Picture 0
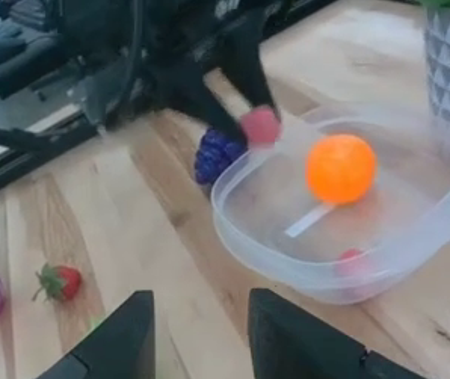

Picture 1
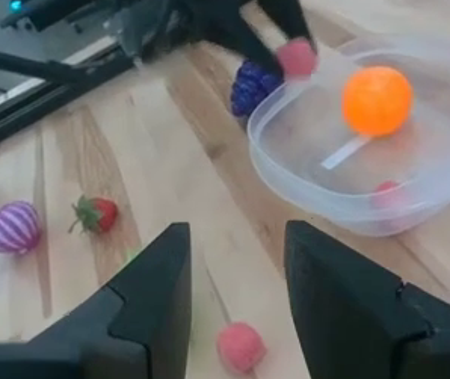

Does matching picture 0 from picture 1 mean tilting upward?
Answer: Yes
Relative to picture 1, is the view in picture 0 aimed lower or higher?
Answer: Higher
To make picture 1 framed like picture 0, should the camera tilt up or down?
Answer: Up
